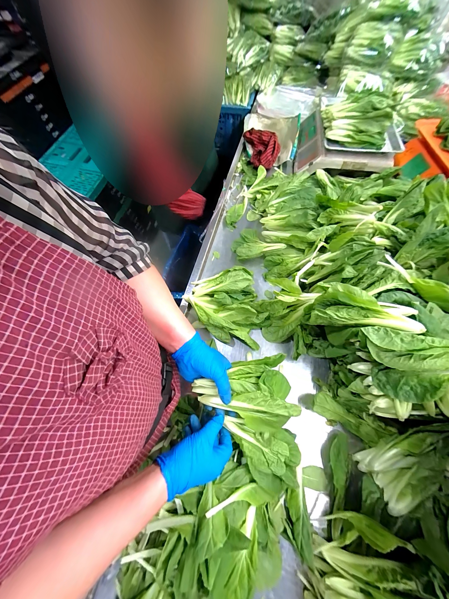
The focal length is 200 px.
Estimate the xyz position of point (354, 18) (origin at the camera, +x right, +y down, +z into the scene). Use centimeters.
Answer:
(49.2, -106.1, 76.9)

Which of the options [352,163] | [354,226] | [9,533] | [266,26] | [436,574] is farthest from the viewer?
[266,26]

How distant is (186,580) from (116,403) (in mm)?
295

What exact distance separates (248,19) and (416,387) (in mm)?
1556

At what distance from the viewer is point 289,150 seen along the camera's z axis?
779 mm

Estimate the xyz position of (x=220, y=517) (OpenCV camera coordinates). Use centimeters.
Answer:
(-0.6, 33.6, 31.4)

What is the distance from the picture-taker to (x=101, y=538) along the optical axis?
231 millimetres

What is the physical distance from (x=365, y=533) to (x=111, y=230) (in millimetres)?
597

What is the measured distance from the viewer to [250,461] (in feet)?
1.181

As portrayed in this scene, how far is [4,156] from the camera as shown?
175 mm

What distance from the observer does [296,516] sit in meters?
0.361

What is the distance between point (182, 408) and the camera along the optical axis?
43.8 centimetres

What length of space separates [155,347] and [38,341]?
0.174 metres

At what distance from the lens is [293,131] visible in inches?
31.16

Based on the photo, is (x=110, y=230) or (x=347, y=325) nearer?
(x=110, y=230)

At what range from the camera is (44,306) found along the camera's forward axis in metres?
0.164

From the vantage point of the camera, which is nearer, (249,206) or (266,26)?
(249,206)

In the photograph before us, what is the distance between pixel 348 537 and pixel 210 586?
0.222m

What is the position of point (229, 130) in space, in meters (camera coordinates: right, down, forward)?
(0.027, -0.888, 1.069)

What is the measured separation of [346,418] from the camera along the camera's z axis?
16.57 inches

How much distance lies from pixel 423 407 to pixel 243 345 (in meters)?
0.334

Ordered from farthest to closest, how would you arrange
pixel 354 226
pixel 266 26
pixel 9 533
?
pixel 266 26, pixel 354 226, pixel 9 533

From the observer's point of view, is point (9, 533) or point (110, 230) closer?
point (9, 533)
